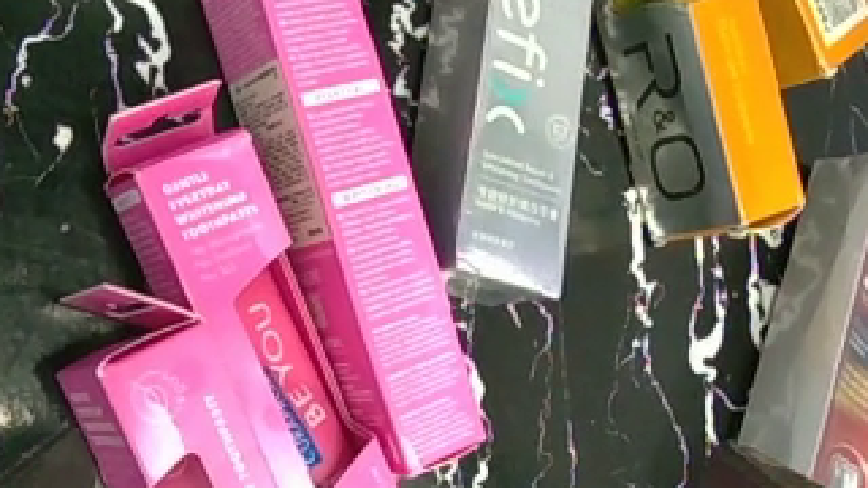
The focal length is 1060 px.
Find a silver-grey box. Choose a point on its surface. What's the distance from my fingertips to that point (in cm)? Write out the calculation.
Where the fingertips would meet: at (402, 470), depth ≈ 14.9 cm
Silver-grey box: at (505, 63), depth ≈ 34.3 cm
Forward = object depth - fingertip depth = 34.3 - 14.9 = 19.4 cm
Right of the fingertips ≈ 3.1 cm
Down from the fingertips ≈ -10.6 cm
Straight-line distance = √(forward² + right² + down²) = √(19.4² + 3.1² + (-10.6)²) = 22.3 cm
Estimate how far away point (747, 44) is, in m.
0.388
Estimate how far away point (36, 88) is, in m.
0.299
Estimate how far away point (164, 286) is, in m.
0.295
